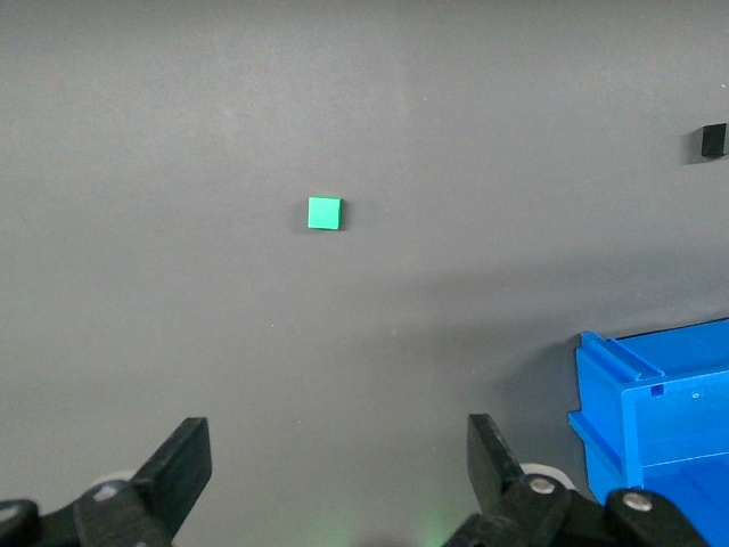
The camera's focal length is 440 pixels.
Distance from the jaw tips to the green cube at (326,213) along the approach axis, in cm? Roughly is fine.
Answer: Still 37cm.
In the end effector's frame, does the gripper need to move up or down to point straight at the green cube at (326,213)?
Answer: It's up.
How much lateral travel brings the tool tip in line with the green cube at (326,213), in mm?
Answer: 40mm to the left, approximately.
